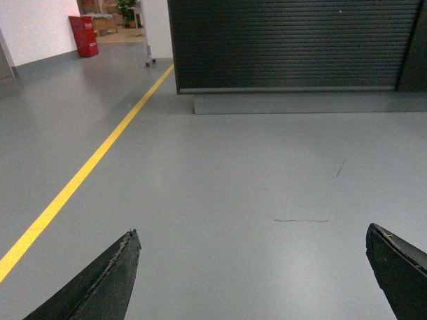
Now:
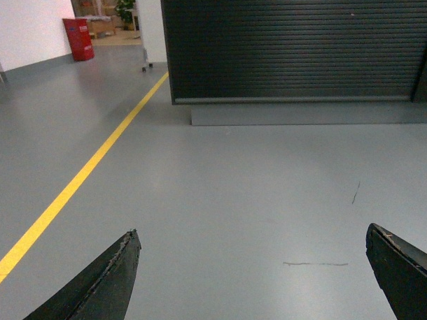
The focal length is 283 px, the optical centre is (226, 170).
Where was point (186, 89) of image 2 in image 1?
[190, 80]
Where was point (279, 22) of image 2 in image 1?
[275, 18]
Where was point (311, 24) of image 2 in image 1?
[304, 20]
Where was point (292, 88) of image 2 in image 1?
[287, 79]
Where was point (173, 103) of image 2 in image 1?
[178, 93]
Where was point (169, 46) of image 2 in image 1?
[175, 40]
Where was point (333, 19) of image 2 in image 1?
[324, 16]
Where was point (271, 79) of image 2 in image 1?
[268, 70]
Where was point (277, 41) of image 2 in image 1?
[273, 36]
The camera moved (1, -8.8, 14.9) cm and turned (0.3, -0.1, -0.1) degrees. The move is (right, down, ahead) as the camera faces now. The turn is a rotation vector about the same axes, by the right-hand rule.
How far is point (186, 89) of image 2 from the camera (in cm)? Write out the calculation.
Match in image 1: (190, 80)
Lens distortion: small
With the camera's turn undone = (190, 80) rotated by (-0.3, 0.1, 0.1) degrees = (191, 82)
Disparity in y = 82 - 89 = -7 px, too small to triangulate
Depth by eye ≈ 157.0 cm
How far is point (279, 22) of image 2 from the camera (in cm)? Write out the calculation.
Match in image 1: (275, 18)
Lens distortion: small
With the camera's turn undone = (275, 18) rotated by (-0.3, 0.1, 0.1) degrees = (276, 20)
Disparity in x = 276 - 279 = -3 px, too small to triangulate
Depth by eye ≈ 139.7 cm
